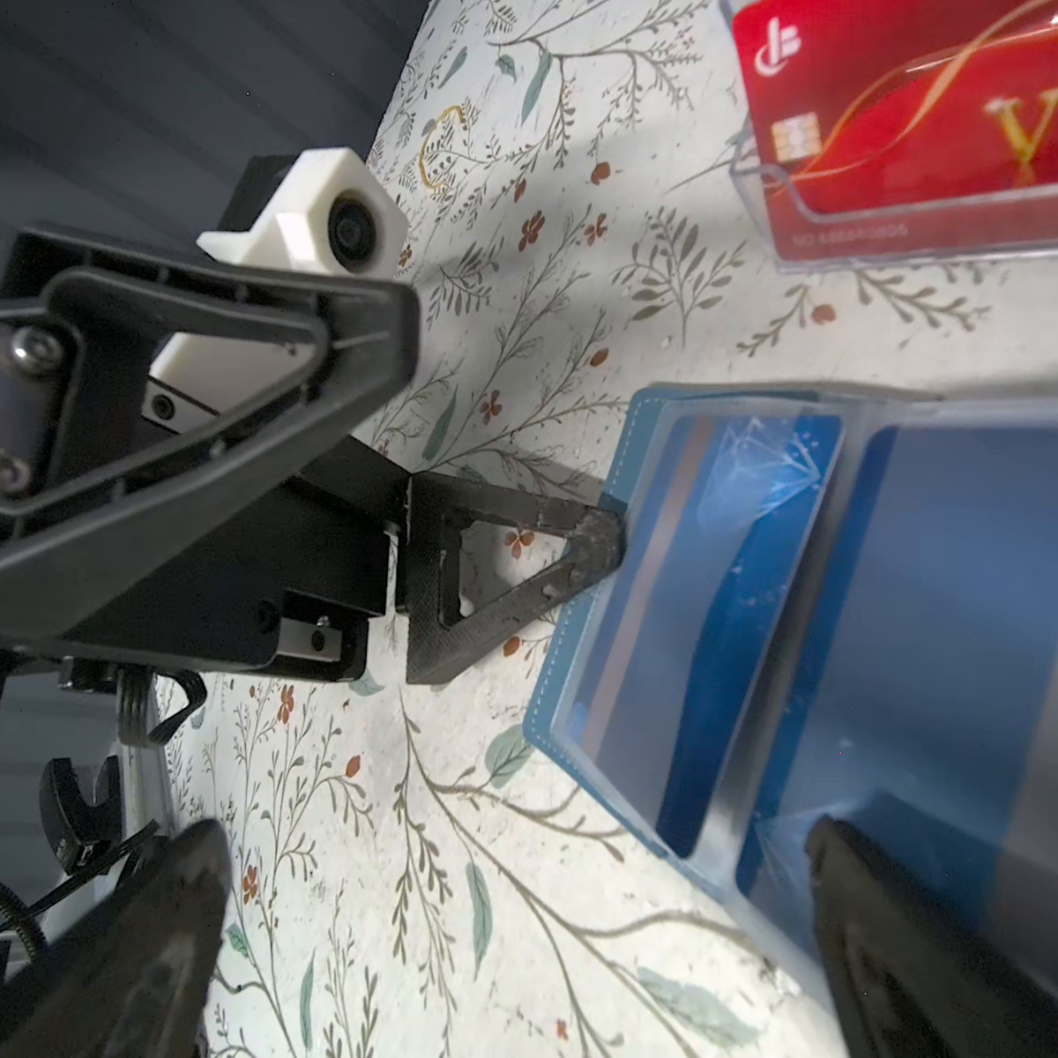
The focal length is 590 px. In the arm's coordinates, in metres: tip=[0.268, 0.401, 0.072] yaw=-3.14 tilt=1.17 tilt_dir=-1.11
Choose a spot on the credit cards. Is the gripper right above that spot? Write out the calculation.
Credit cards: pixel (992, 622)
Going straight down, the gripper lands at: (664, 856)
Error right in the image ~ 0.067 m
Error up in the image ~ 0.027 m
Image right, in the arm's axes = (cos(yaw), sin(yaw)) = (cos(-3.14), sin(-3.14)) = (-1.000, -0.002)
Image up, in the arm's axes = (-sin(yaw), cos(yaw)) = (0.002, -1.000)
Move = error right * image right + error up * image up = 0.067 * (-1.000, -0.002) + 0.027 * (0.002, -1.000) = (-0.067, -0.027) m
New position = tip + move = (0.268, 0.401) + (-0.067, -0.027) = (0.201, 0.374) m
Distance to move = sqrt((-0.067)**2 + (-0.027)**2) = 0.072 m
Lined up (within 0.02 m)? 0.072 >= 0.02, so no
